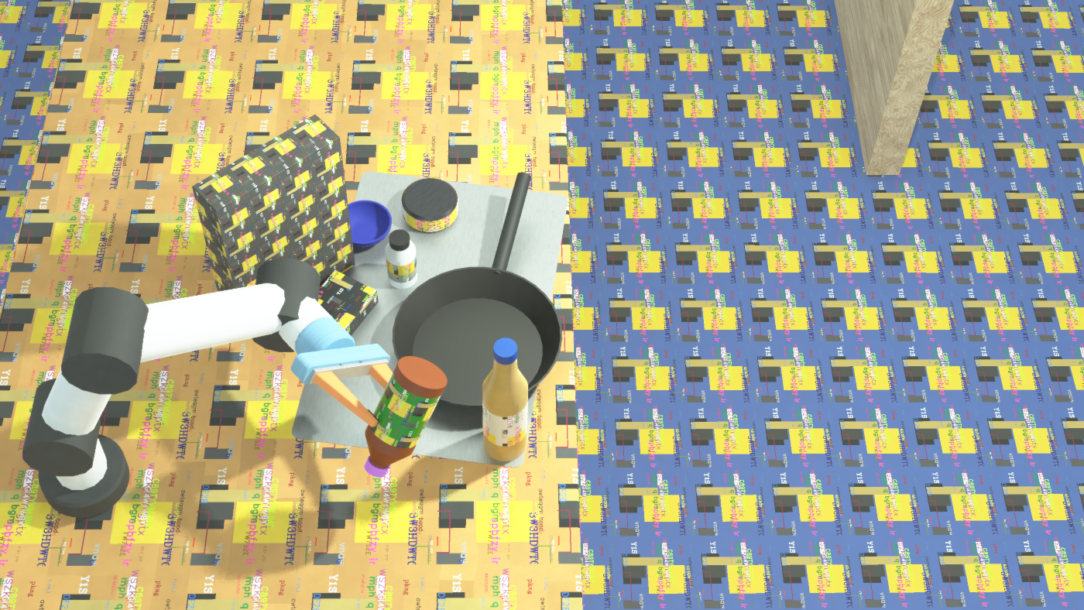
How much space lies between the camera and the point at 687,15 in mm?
4006

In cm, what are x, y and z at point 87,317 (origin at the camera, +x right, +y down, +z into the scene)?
(-52.5, 1.5, 180.8)

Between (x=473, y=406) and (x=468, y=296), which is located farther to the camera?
(x=468, y=296)

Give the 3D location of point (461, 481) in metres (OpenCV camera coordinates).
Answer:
(-0.109, 0.239, 2.119)

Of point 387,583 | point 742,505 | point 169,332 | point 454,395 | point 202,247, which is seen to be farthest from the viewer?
point 742,505

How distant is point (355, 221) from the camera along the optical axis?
2.373 meters

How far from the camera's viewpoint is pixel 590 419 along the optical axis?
328.2cm

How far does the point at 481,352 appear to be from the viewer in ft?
7.343

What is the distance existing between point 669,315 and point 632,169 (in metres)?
0.430

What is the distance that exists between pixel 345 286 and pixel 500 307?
0.744 feet

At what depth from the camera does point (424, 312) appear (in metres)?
2.266

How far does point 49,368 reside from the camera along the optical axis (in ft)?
7.254

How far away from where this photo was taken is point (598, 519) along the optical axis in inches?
123.75

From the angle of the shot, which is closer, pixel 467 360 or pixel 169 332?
pixel 169 332

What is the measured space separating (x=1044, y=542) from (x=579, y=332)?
105.2 centimetres

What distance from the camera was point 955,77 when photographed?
12.785 feet

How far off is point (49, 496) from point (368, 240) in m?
0.600
